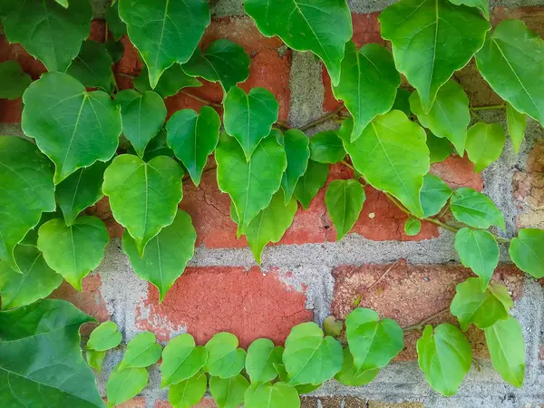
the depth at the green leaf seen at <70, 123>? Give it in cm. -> The depth is 40.5 cm.
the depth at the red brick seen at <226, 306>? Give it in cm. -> The depth is 46.7 cm.
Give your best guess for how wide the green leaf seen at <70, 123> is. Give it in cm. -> That'd be about 5.9 cm.
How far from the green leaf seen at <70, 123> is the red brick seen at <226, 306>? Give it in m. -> Around 0.150 m.
